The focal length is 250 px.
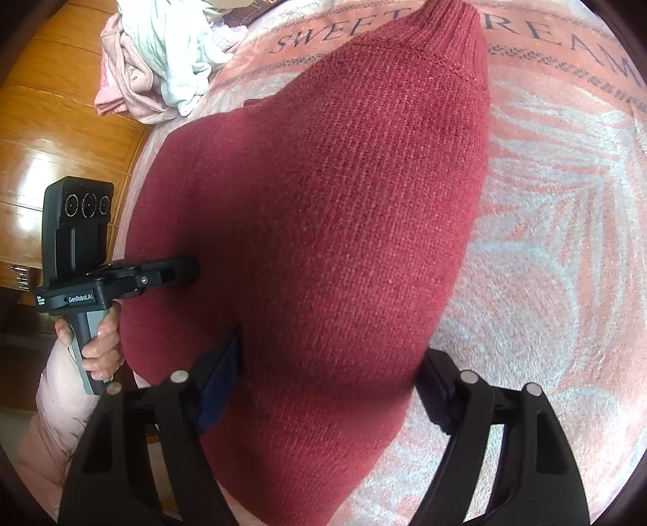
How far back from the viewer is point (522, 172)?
87 mm

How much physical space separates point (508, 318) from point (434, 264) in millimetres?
53

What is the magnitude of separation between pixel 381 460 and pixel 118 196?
76.74 inches

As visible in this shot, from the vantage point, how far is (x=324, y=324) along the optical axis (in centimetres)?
7.9

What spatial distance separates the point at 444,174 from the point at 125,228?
75.9 centimetres

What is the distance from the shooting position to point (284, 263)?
0.277 feet

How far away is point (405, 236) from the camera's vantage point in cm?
7.6

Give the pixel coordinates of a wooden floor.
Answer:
(53,134)

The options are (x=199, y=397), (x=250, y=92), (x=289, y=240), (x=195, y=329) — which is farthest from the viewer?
(x=250, y=92)

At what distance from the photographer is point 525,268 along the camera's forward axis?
86 mm

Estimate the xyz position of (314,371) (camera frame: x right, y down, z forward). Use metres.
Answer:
(-0.004, 0.037, 0.081)

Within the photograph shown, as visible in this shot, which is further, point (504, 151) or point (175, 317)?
point (175, 317)

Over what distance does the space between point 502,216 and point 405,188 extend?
61mm

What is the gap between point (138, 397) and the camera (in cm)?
5.5

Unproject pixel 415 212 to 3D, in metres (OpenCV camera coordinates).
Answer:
(0.029, -0.017, 0.075)

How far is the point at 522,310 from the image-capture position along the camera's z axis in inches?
3.35

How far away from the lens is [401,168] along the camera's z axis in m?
0.07

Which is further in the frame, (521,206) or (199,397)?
(521,206)
